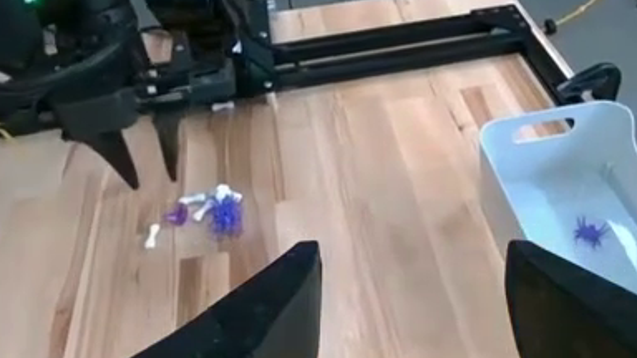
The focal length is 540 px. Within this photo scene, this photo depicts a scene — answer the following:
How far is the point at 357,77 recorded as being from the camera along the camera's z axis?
65.7 cm

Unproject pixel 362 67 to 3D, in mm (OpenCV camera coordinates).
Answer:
(55, -138, 655)

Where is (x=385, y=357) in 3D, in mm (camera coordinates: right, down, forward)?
(52, 137, 412)

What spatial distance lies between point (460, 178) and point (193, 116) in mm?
321

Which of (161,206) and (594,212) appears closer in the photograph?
(594,212)

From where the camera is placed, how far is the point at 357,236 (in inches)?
19.49

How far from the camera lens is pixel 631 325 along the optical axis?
0.217 ft

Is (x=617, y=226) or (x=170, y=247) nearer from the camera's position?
(x=617, y=226)

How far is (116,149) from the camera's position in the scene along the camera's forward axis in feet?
1.552

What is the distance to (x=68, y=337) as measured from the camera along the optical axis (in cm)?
46.2

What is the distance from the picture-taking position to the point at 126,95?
38.1 centimetres

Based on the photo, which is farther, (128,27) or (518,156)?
(518,156)

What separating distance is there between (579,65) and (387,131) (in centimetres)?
170.6

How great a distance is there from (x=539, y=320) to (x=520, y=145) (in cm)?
41.4

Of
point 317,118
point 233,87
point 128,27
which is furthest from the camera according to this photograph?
point 317,118

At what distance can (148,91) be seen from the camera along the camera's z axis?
420 mm

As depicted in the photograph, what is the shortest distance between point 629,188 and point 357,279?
255 millimetres

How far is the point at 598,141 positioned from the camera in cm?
47.1

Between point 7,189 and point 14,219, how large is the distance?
0.164 ft

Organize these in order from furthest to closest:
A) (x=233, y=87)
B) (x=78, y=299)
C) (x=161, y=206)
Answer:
(x=161, y=206), (x=78, y=299), (x=233, y=87)

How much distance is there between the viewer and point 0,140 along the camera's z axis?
2.155 ft

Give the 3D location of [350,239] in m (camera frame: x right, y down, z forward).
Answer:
(0.031, 0.055, 0.493)

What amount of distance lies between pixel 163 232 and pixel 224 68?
0.579 ft
